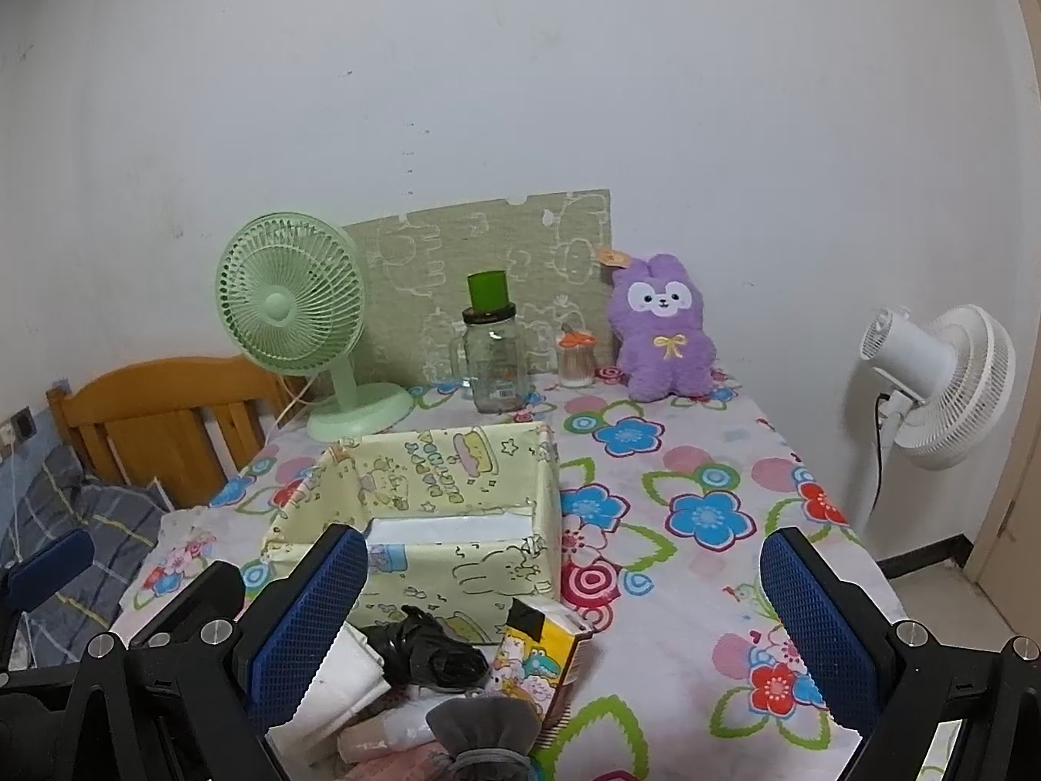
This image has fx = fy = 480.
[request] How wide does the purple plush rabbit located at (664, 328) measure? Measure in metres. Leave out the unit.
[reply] 0.133
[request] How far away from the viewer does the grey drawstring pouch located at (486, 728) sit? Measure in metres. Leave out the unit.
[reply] 0.201
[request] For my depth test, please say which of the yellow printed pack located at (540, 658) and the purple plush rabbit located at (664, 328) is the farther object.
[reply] purple plush rabbit
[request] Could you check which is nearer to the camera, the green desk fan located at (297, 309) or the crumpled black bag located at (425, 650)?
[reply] crumpled black bag
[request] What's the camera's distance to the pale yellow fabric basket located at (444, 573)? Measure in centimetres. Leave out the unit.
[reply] 26.3
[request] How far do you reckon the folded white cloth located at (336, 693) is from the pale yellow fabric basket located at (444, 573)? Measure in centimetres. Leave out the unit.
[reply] 10.3
